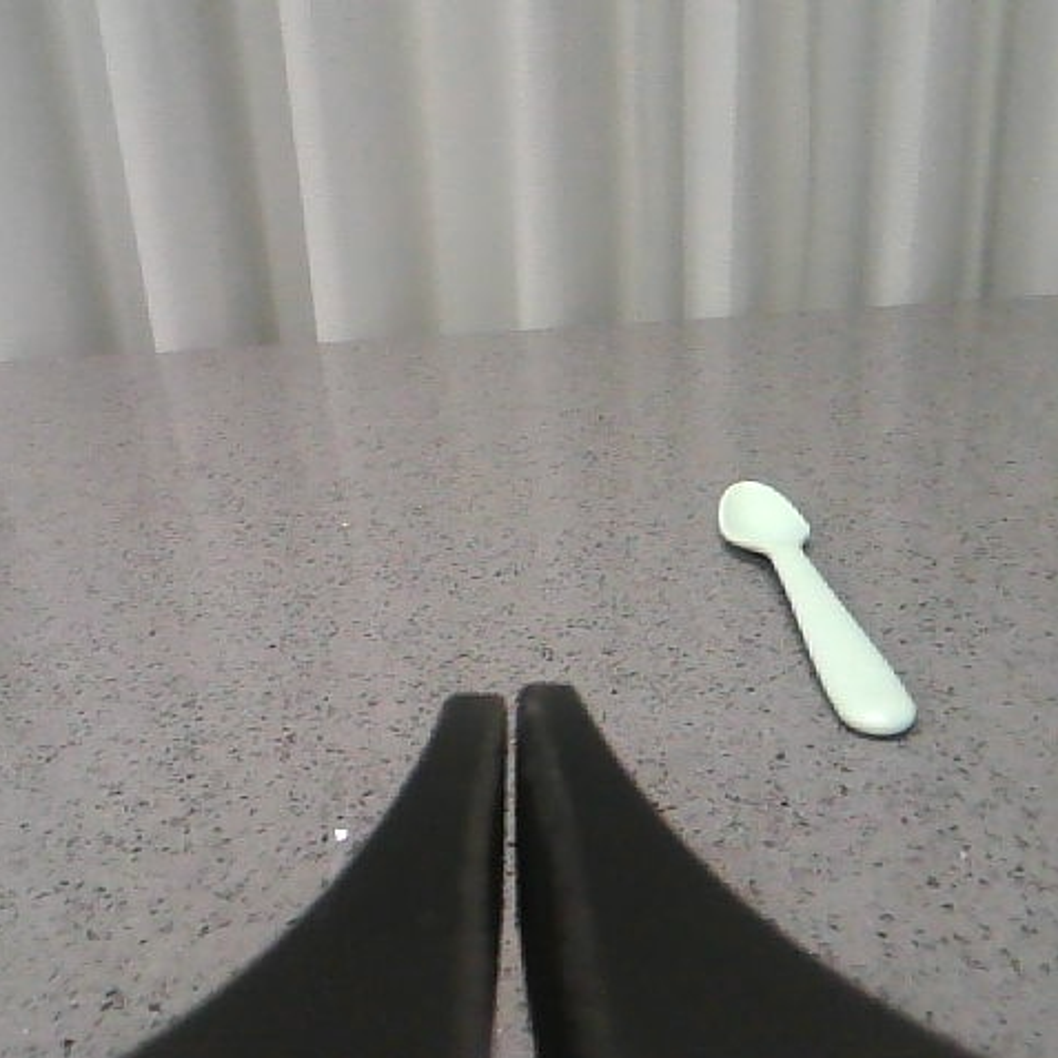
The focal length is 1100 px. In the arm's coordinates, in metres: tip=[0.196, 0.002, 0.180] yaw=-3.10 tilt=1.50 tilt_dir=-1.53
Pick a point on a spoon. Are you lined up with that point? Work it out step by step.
Spoon: pixel (815, 604)
Going straight down, the gripper lands: below the picture
Error right in the picture ~ 0.103 m
Error up in the picture ~ 0.216 m
Picture right, in the arm's axes = (cos(yaw), sin(yaw)) = (cos(-3.10), sin(-3.10)) = (-0.999, -0.042)
Picture up, in the arm's axes = (-sin(yaw), cos(yaw)) = (0.042, -0.999)
Move = error right * picture right + error up * picture up = 0.103 * (-0.999, -0.042) + 0.216 * (0.042, -0.999) = (-0.094, -0.220) m
Goal = tip + move = (0.196, 0.002) + (-0.094, -0.220) = (0.102, -0.218) m
Distance to move = sqrt((-0.094)**2 + (-0.220)**2) = 0.239 m
Lined up (within 0.02 m)? 0.239 >= 0.02, so no
